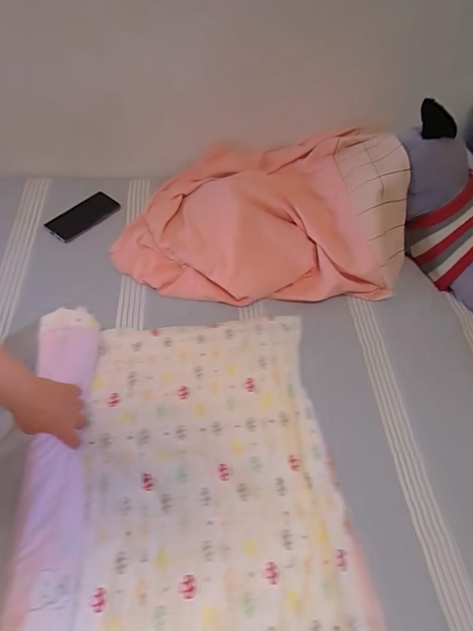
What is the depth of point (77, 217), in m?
0.874
